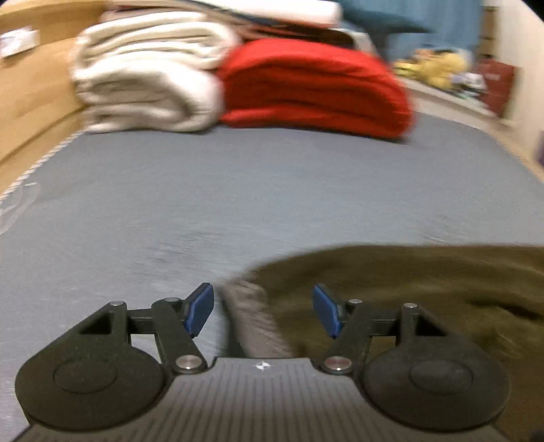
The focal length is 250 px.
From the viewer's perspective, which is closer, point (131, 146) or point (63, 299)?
point (63, 299)

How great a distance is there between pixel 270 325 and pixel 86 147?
2.718ft

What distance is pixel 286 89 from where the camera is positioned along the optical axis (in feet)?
2.035

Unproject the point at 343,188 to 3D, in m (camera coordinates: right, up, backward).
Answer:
(0.153, 0.074, -0.469)

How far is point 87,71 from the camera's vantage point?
1.912 ft

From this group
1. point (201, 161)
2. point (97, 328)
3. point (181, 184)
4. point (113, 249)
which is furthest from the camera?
point (201, 161)

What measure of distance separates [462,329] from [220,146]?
615mm

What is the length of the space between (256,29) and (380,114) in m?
0.453

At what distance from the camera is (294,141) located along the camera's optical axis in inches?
25.02

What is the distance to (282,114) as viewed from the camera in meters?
0.677

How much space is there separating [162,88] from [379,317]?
75.7 cm

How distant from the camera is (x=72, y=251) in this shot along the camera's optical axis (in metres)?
0.329

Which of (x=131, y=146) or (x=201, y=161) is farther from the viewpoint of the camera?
(x=131, y=146)

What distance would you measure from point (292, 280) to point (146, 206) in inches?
11.90

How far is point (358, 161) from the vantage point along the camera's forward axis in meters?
0.558

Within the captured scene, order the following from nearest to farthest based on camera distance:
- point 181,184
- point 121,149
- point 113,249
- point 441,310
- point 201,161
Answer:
point 441,310, point 113,249, point 181,184, point 201,161, point 121,149

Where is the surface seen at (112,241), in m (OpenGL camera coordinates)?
(-0.242, -0.025, -0.349)

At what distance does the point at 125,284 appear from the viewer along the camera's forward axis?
29.0 centimetres

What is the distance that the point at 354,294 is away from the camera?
0.870ft

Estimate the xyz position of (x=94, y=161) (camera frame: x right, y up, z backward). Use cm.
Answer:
(-48.1, 18.2, -57.6)

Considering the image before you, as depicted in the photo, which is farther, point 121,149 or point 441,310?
point 121,149

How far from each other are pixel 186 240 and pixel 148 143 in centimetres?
44.5

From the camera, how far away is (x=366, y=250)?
1.009 ft
